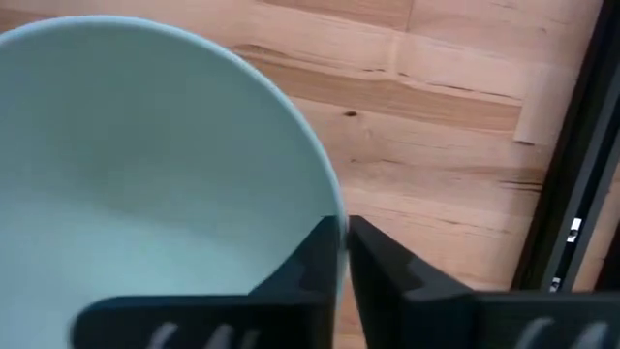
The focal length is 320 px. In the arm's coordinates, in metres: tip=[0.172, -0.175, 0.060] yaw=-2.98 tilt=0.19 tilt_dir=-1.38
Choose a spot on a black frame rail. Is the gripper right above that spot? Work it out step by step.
Black frame rail: at (572, 166)
Spot straight below the gripper: (334, 184)
Error right in the picture ≈ 0.134 m
Error up in the picture ≈ 0.012 m
Picture right, in the arm's axes = (cos(yaw), sin(yaw)) = (cos(-2.98), sin(-2.98)) = (-0.987, -0.161)
Picture up, in the arm's axes = (-sin(yaw), cos(yaw)) = (0.161, -0.987)
Move = error right × picture right + error up × picture up = 0.134 × (-0.987, -0.161) + 0.012 × (0.161, -0.987) = (-0.130, -0.033) m
Goal = tip + move = (0.172, -0.175) + (-0.130, -0.033) = (0.042, -0.208) m
Length of the move = √((-0.130)² + (-0.033)²) = 0.134 m
Lined up (within 0.02 m)? 0.134 ≥ 0.02, so no
